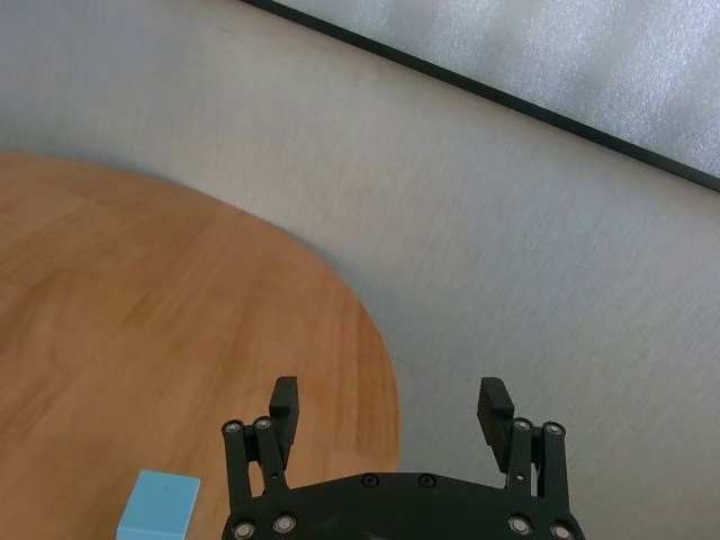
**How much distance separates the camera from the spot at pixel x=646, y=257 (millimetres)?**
487

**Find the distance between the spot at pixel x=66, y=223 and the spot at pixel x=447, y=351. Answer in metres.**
0.467

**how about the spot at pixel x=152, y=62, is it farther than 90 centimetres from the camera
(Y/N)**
N.

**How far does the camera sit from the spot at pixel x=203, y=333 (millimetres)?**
368

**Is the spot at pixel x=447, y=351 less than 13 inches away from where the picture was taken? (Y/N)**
N.

